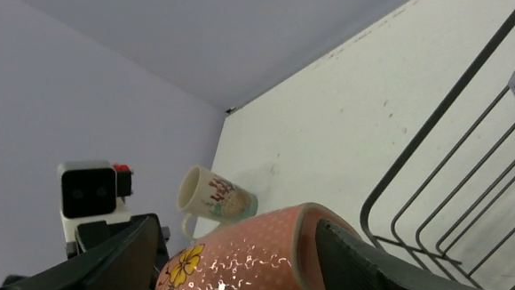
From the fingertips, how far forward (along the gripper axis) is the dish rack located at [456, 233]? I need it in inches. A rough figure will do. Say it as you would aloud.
Four inches.

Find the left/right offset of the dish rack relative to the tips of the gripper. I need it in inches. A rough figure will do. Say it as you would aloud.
Nine inches to the right.

